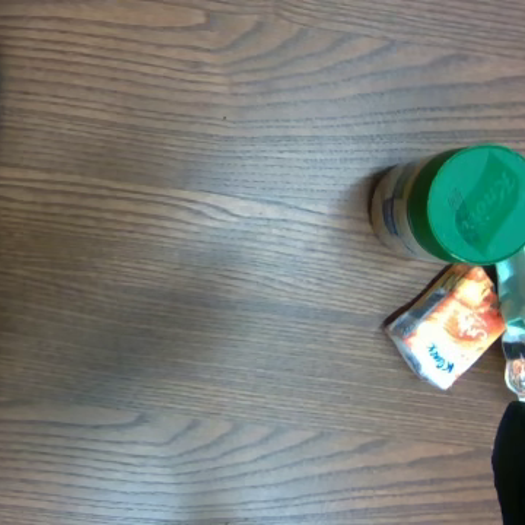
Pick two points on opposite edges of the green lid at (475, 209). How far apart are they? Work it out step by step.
Physical size ≈ 6.2 cm
Opposite edges: (475, 146), (475, 263)
Apparent size = 263 − 146 = 117 px
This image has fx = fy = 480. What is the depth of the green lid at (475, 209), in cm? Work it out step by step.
Depth = focal length × physical size ÷ apparent size = 480 × 6.2 ÷ 117 = 25.4 cm
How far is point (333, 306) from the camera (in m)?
0.342
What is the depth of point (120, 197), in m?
0.329
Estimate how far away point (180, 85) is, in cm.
32.4
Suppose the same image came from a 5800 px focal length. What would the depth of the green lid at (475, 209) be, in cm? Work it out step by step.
Depth = focal length × physical size ÷ apparent size = 5800 × 6.2 ÷ 117 = 307.4 cm
